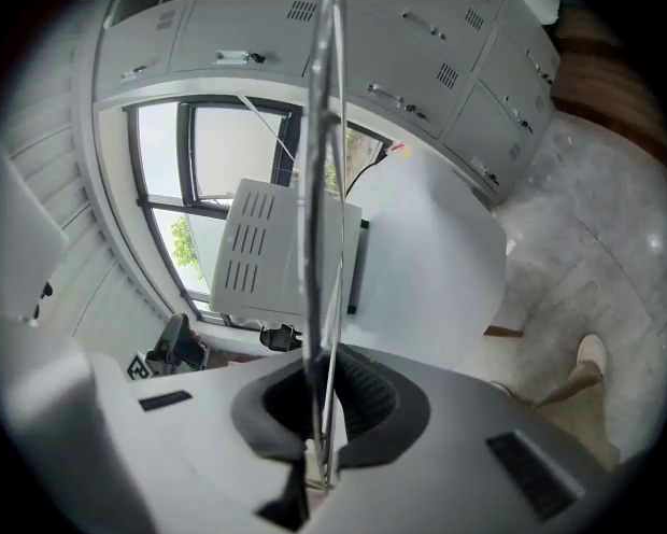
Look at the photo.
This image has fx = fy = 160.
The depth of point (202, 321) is 285.2 cm.
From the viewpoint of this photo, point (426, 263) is 16.9 cm away.
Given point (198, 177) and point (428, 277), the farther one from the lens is point (198, 177).
